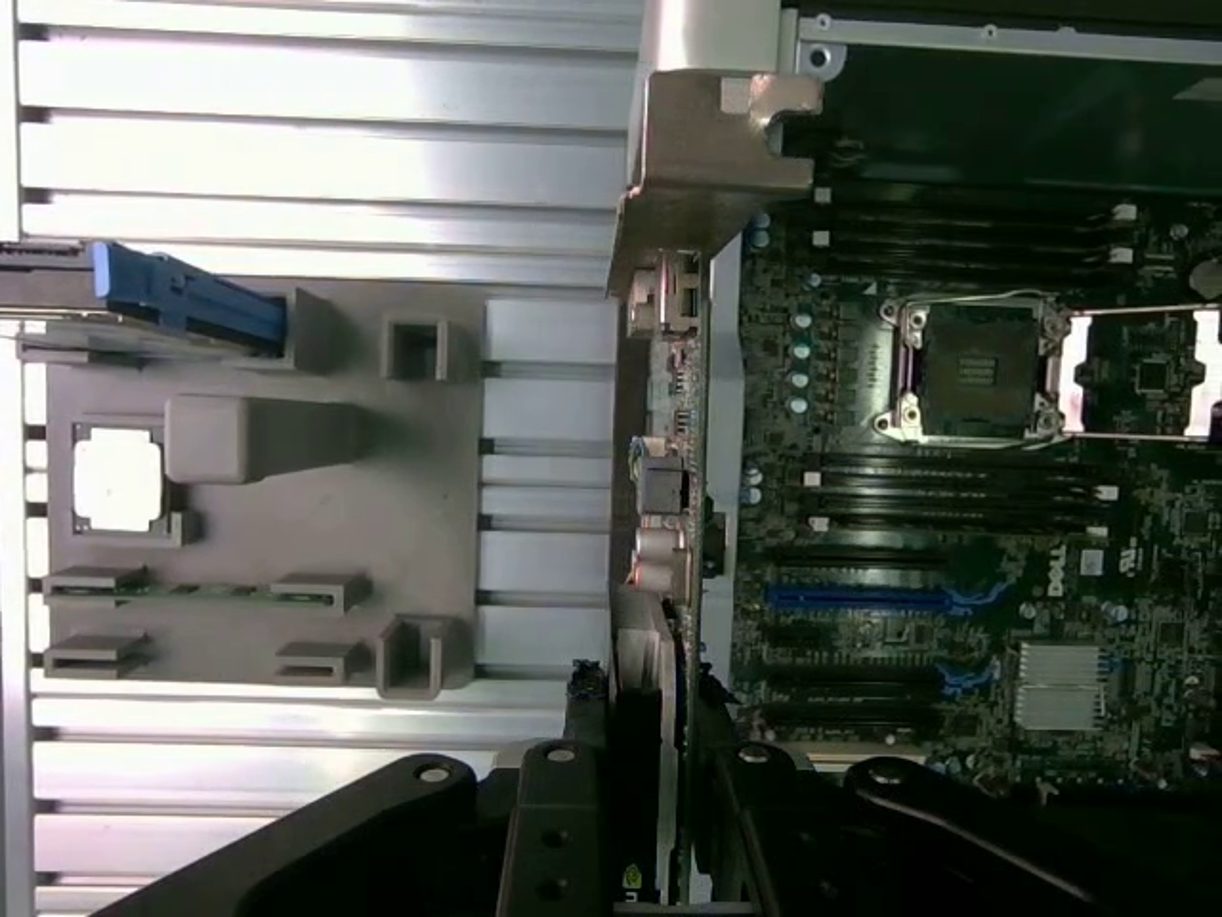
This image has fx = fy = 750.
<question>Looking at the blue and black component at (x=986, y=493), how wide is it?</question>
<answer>3.7 cm</answer>
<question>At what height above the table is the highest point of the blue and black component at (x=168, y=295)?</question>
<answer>16.6 cm</answer>
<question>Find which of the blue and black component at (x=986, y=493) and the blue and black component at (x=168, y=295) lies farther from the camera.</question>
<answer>the blue and black component at (x=986, y=493)</answer>
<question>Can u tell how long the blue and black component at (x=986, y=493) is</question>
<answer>15.2 cm</answer>
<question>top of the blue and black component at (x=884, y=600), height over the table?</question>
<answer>3.2 cm</answer>
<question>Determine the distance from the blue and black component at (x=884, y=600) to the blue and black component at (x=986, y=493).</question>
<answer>7.4 cm</answer>
